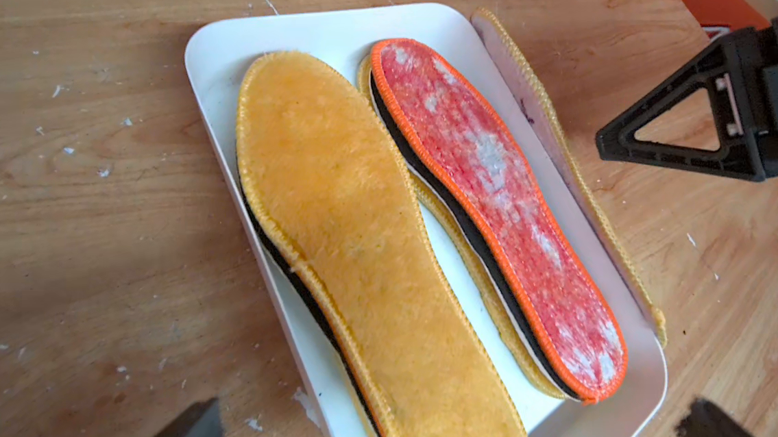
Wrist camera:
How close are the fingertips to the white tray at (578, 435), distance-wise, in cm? Approximately 19.1cm.
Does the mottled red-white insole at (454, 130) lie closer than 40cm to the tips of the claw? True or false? True.
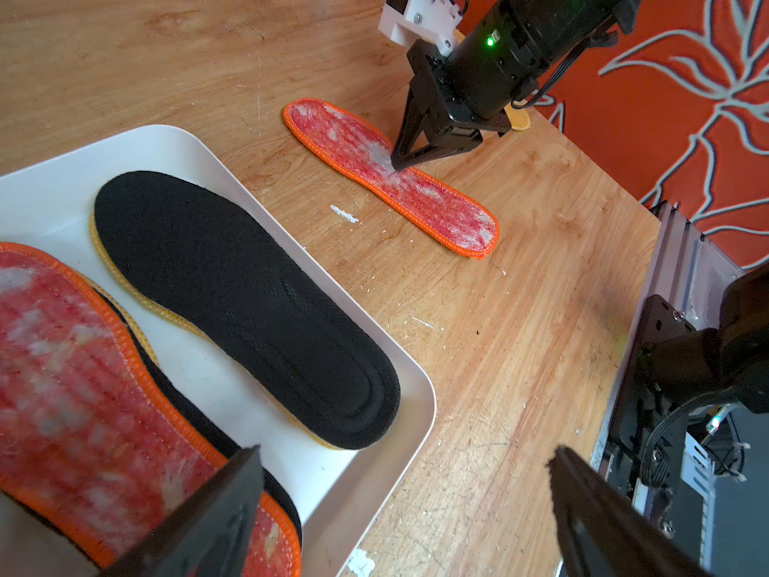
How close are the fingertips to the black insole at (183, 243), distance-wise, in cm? Approximately 19.8cm.
